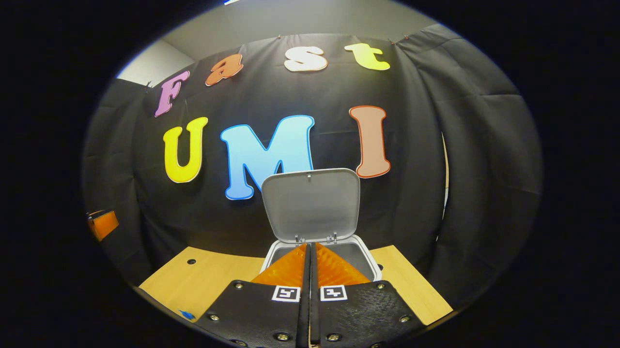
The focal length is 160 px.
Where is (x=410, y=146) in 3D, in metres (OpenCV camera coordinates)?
(0.419, -0.154, 0.545)

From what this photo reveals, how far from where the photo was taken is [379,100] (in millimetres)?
521

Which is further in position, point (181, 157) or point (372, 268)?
point (181, 157)

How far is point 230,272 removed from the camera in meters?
0.479

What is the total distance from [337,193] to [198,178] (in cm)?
57.3

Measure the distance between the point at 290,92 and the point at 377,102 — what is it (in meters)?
0.352

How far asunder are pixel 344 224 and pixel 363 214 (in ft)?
0.991

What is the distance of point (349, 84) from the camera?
20.15 inches

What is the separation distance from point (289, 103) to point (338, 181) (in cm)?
41.1

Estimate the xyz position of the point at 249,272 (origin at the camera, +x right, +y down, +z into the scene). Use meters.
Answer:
(-0.259, 0.453, 0.502)

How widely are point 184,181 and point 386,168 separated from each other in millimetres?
863

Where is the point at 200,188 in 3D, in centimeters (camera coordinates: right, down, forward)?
(-47.0, 4.8, 53.4)

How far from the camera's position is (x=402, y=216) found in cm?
60.3

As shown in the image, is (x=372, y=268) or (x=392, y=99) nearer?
(x=372, y=268)

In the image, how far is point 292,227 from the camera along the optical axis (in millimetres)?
331

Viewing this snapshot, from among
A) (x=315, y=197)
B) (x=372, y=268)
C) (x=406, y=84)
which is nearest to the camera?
(x=372, y=268)

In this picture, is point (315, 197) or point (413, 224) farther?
point (413, 224)

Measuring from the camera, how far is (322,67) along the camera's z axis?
1.661ft

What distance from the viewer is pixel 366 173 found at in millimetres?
552

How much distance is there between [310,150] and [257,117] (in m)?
0.246

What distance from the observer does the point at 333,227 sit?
335 mm

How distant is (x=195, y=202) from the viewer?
21.42 inches

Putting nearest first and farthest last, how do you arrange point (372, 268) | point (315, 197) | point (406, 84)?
point (372, 268) < point (315, 197) < point (406, 84)
